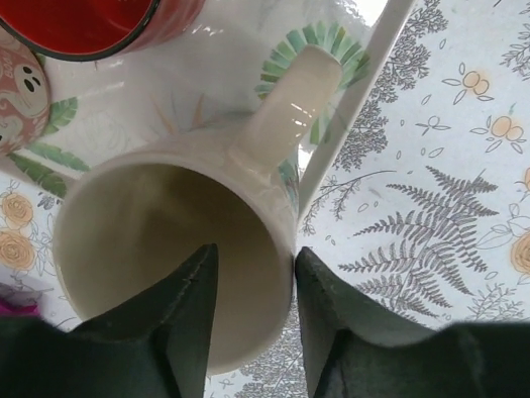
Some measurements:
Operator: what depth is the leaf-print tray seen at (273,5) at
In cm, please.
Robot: 22.9
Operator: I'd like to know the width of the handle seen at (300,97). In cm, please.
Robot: 1.7
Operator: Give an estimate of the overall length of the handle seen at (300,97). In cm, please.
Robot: 4.5
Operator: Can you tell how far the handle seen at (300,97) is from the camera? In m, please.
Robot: 0.128
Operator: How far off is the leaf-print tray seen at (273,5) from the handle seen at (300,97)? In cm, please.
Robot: 12.9
